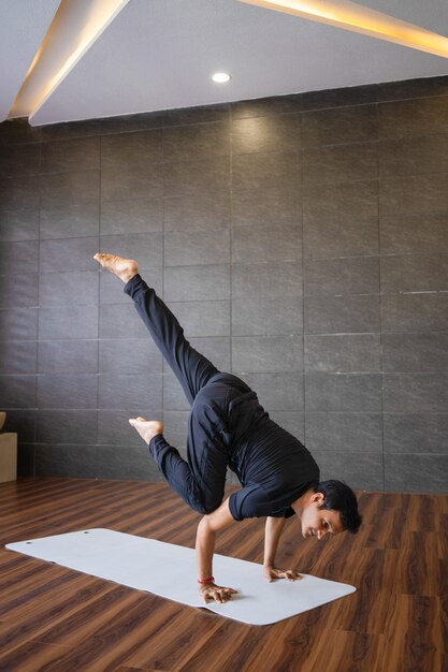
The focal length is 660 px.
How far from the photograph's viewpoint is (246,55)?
15.9ft

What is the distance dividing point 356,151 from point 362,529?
304 cm

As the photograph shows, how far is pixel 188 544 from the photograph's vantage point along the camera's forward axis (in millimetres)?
3492

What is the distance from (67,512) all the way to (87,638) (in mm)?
2228

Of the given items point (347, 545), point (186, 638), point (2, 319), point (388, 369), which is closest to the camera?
point (186, 638)

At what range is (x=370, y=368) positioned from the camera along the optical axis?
518 centimetres

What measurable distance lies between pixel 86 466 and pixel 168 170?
273 centimetres

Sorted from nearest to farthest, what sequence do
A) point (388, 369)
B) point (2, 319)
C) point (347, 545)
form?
point (347, 545)
point (388, 369)
point (2, 319)

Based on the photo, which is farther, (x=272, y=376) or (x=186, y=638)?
(x=272, y=376)

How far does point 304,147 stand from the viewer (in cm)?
550

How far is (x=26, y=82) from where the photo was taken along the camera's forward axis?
5516mm

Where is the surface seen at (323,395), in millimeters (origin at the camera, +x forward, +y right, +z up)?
(5270, 794, -474)

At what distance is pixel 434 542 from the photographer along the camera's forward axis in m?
3.50

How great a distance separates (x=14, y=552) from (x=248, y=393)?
146 cm

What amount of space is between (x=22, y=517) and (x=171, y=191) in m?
3.04

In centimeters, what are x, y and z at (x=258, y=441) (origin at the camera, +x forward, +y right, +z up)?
(268, 14, -43)

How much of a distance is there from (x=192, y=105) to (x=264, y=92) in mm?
668

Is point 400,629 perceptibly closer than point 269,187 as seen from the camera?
Yes

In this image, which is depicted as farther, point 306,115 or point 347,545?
point 306,115

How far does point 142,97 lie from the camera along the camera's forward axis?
5625mm

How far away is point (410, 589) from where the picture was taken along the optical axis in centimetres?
271

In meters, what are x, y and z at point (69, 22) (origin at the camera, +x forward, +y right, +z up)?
(4.64, -1.08, 2.20)

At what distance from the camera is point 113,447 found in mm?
5828
